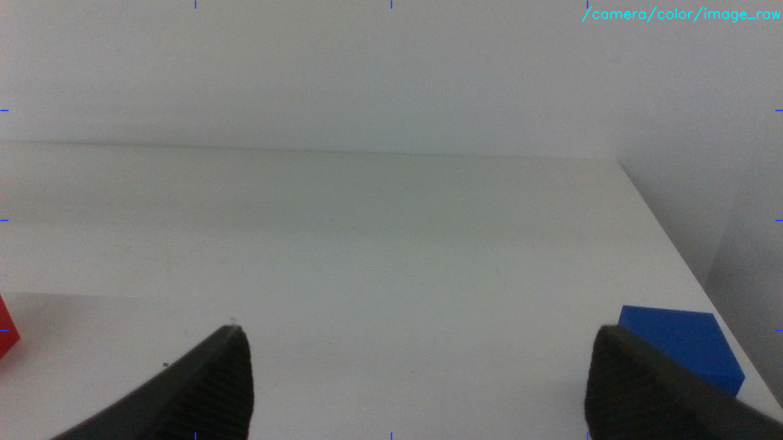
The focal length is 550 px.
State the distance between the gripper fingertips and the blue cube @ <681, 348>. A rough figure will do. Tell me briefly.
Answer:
About 22 cm from the blue cube @ <681, 348>.
